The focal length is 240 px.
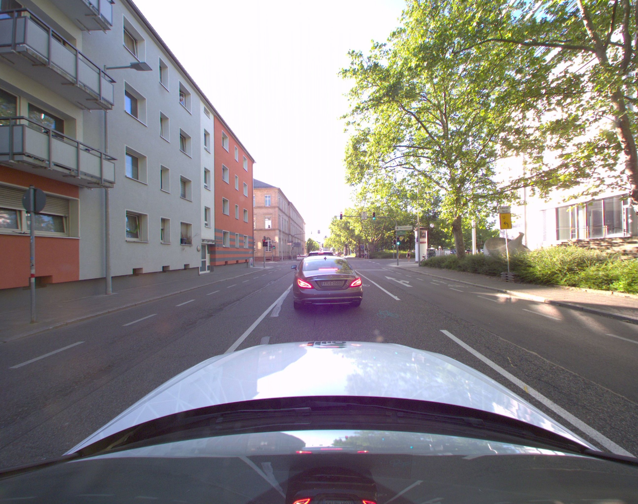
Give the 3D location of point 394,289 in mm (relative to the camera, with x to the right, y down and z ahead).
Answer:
(2867, 1551, 9667)

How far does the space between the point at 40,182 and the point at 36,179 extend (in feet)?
0.36

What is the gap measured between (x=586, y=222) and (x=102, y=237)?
1280 inches

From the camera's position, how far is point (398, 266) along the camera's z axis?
2515cm

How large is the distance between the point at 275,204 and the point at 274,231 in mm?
5096

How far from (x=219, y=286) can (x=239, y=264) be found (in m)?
12.4

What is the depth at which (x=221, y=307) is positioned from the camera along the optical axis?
23.7 ft

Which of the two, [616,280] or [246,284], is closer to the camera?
[616,280]

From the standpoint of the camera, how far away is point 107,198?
910 centimetres

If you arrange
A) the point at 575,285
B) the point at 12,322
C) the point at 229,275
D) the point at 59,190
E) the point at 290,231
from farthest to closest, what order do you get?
the point at 290,231 > the point at 229,275 > the point at 575,285 > the point at 59,190 > the point at 12,322

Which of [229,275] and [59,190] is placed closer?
[59,190]

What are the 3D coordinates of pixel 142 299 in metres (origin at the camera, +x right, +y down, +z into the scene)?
(-6.38, 1.71, 8.40)

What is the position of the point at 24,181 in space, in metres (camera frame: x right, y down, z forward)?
(-8.51, -1.93, 6.80)

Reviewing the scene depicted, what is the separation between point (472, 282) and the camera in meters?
11.3

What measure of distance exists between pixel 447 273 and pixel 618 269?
8395 mm

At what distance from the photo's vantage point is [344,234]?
229 ft

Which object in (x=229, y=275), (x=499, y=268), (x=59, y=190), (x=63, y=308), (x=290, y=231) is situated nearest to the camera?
(x=63, y=308)

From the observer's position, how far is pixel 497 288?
9553mm

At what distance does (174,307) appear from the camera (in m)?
7.24

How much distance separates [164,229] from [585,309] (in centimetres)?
1715

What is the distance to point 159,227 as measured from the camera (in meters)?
12.2

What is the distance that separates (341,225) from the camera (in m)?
72.3
